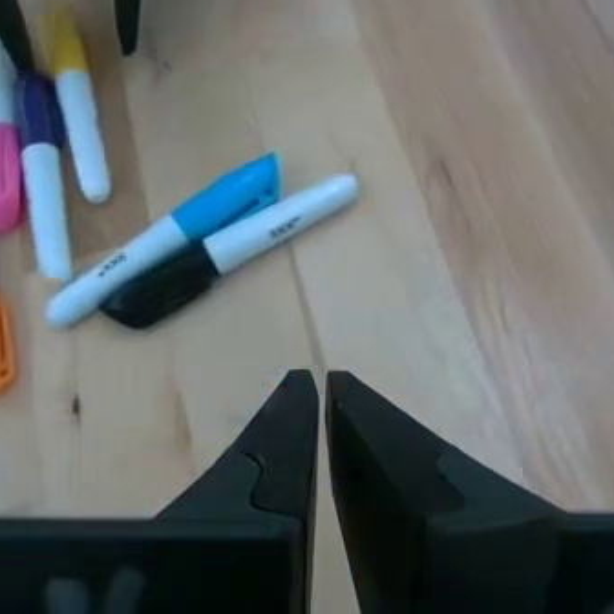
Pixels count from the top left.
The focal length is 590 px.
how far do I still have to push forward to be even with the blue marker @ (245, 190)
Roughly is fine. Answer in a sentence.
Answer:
The gripper's remaining advance to be level with the blue marker @ (245, 190) is 4 in.
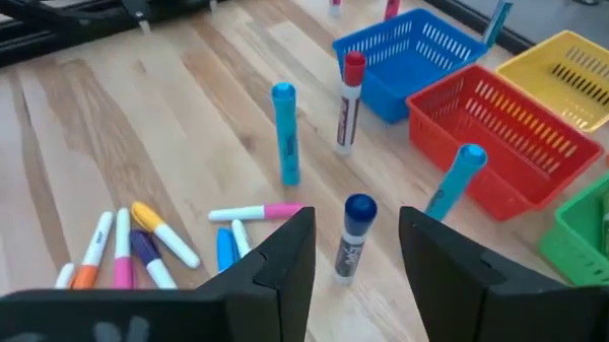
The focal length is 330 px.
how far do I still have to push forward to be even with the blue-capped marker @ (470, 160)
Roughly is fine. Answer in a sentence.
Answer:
The gripper's remaining advance to be level with the blue-capped marker @ (470, 160) is 4 in.
